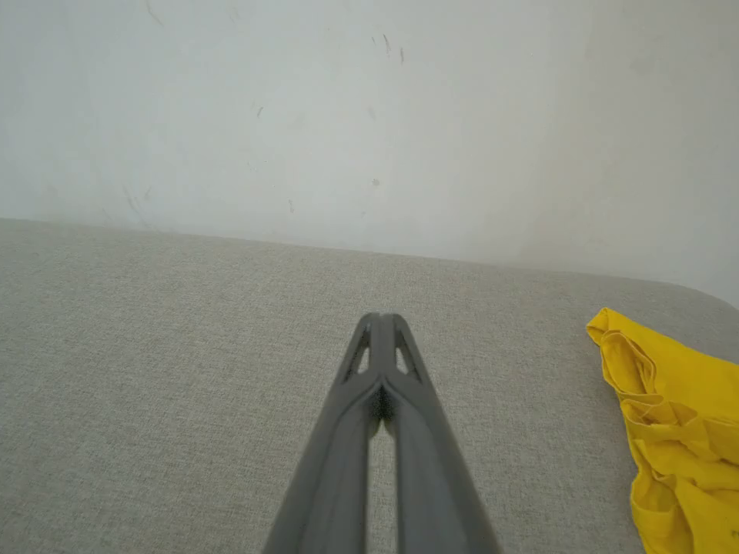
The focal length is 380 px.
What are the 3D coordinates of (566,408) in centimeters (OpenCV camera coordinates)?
(13.1, 8.8, 24.9)

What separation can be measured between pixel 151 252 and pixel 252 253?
105 millimetres

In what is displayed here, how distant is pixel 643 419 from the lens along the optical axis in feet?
0.704

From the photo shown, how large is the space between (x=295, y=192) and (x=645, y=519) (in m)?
0.499

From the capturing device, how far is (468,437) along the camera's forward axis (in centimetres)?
22.8

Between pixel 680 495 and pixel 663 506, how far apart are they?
12 millimetres

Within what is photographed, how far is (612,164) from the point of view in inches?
17.69

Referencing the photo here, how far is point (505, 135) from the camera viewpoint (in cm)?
45.3

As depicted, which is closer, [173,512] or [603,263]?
[173,512]

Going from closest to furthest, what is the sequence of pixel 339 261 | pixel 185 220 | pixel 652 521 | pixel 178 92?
pixel 652 521
pixel 339 261
pixel 178 92
pixel 185 220

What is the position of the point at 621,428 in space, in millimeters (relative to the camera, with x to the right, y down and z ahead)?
(163, 98, 237)

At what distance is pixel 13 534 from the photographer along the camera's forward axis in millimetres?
179

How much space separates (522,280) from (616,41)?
27.3 centimetres

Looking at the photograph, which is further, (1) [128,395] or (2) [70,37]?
(2) [70,37]

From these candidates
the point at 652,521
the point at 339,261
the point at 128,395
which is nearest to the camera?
the point at 652,521

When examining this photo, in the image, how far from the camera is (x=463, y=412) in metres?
0.241

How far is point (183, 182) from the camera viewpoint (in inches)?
22.29

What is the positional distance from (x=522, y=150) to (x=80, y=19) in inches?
22.40

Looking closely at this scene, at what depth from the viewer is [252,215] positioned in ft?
1.894

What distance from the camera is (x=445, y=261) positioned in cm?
42.5

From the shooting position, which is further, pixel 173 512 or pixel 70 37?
pixel 70 37

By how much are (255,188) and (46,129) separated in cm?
32.3

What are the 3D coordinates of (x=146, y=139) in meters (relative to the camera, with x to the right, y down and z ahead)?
(-0.312, -0.193, 0.537)
